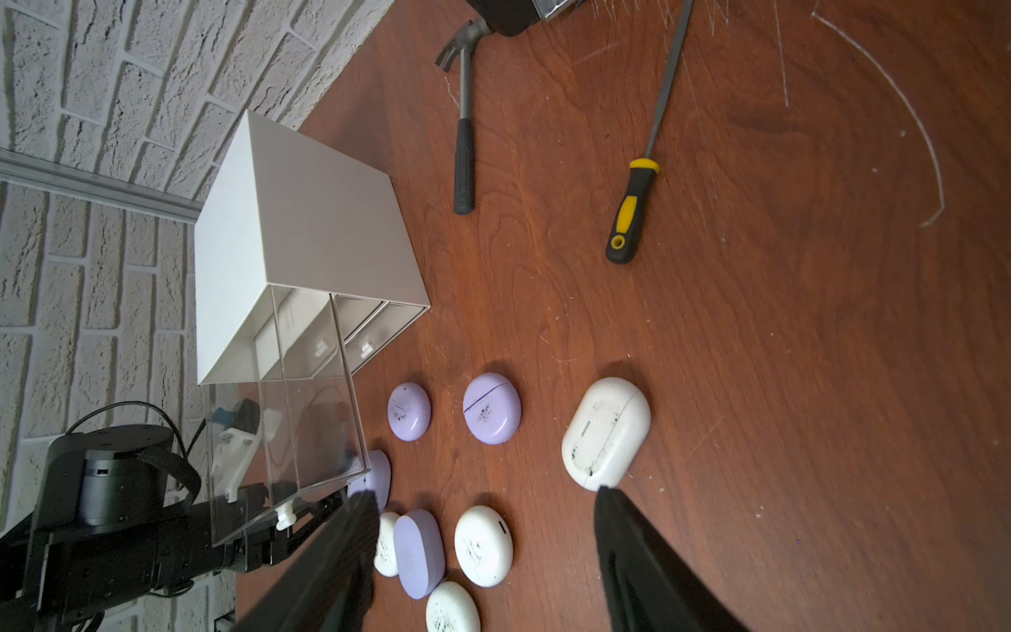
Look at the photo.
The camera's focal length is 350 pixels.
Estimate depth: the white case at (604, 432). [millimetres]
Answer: 205 millimetres or so.
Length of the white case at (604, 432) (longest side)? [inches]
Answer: 2.6 inches end to end.
